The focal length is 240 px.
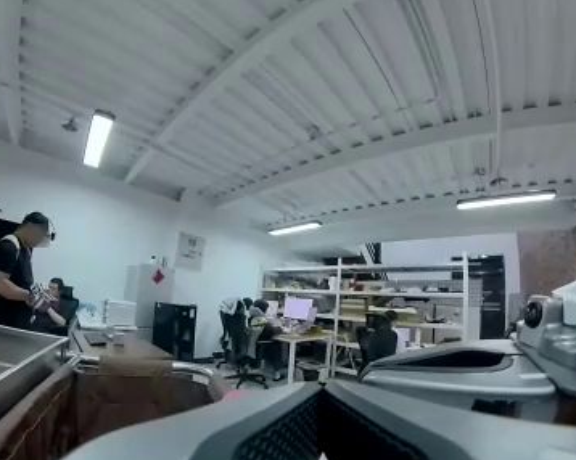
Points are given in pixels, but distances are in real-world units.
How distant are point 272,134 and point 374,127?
1.202 metres

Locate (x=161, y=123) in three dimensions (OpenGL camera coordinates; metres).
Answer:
(-1.506, 1.268, -2.694)

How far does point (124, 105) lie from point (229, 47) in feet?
4.614

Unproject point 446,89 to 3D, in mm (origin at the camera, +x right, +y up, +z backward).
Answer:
(1538, 1475, -1983)

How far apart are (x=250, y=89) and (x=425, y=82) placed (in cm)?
172.3

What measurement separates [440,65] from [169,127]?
2.829 metres

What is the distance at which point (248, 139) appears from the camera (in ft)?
9.746

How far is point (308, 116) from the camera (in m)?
2.605

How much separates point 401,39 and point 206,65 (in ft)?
5.642

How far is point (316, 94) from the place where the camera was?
2313 millimetres

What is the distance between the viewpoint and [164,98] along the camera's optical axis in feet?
7.799

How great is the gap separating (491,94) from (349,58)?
60.24 inches

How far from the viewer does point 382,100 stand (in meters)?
2.289

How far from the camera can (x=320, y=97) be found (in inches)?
92.59

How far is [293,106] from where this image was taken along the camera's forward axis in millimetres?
2485

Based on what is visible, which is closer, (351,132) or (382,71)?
(382,71)

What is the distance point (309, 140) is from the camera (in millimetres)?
2954

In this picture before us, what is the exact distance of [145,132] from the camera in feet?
9.263

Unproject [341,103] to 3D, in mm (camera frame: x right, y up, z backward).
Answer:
(535, 1344, -2400)

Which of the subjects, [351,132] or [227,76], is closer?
[227,76]
